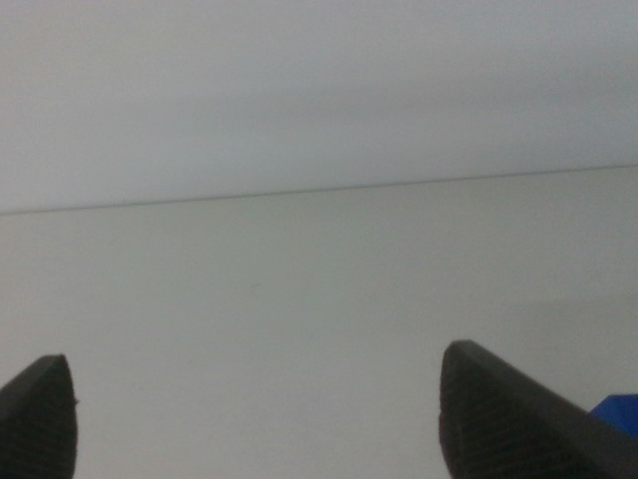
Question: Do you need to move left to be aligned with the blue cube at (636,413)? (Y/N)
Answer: N.

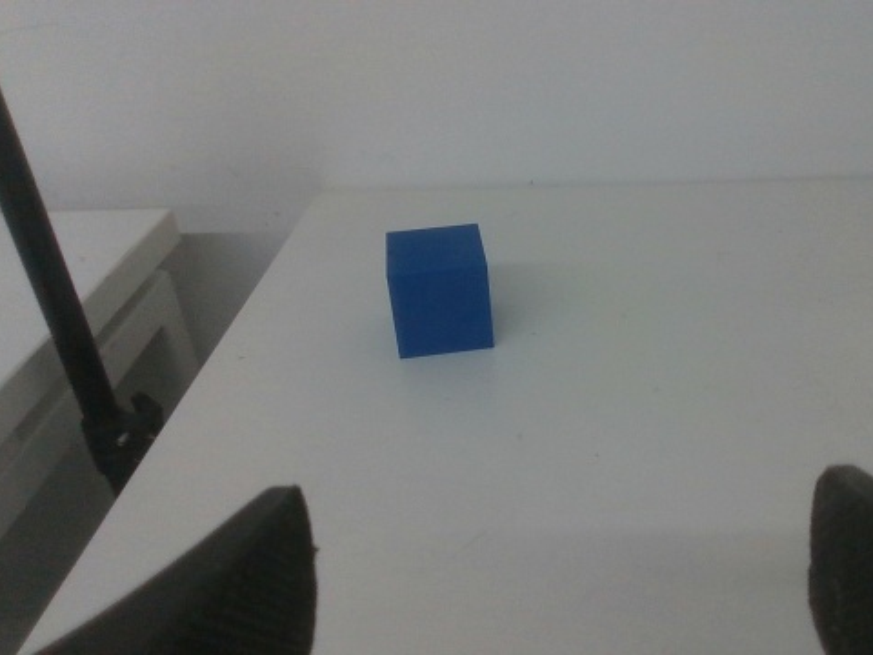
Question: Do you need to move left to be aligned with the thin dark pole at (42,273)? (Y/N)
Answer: Y.

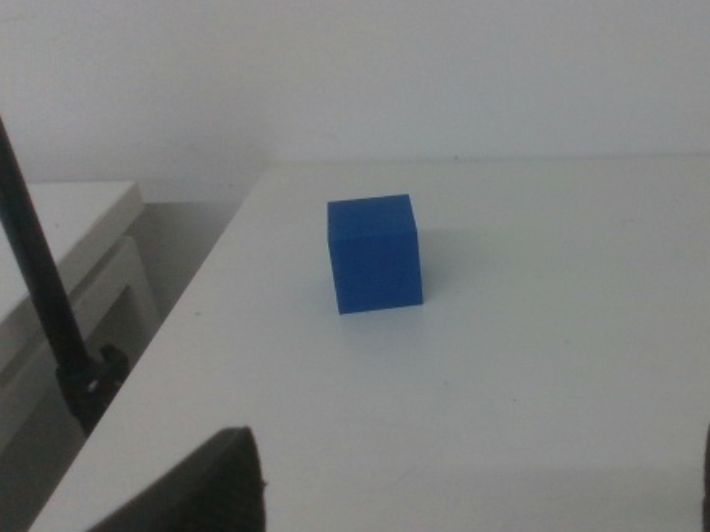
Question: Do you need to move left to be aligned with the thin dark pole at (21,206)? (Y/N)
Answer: Y.

